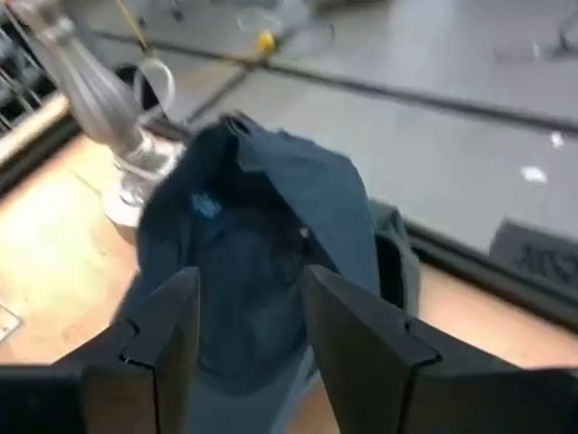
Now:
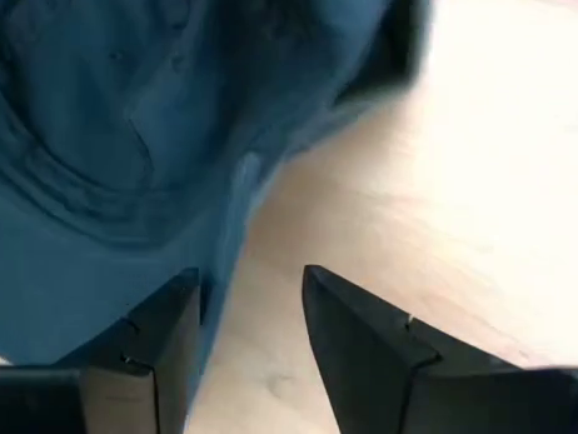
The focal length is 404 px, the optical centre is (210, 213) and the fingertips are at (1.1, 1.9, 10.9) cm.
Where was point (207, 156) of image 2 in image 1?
[290, 351]
